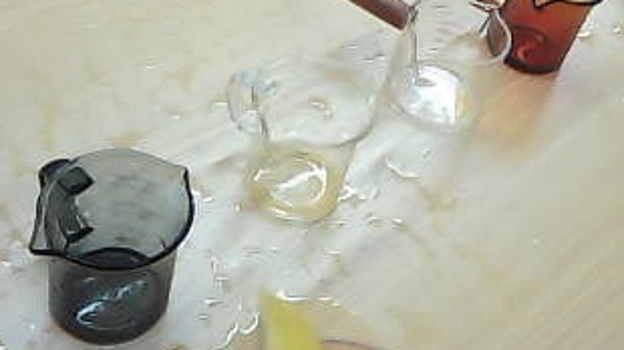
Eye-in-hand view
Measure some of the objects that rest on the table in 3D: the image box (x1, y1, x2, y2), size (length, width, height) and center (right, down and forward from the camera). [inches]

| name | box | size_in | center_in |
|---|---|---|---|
| gray glass measuring cup | [28, 149, 193, 344] | [2.3, 2.3, 2.4] | [-3.2, 1.2, 15.5] |

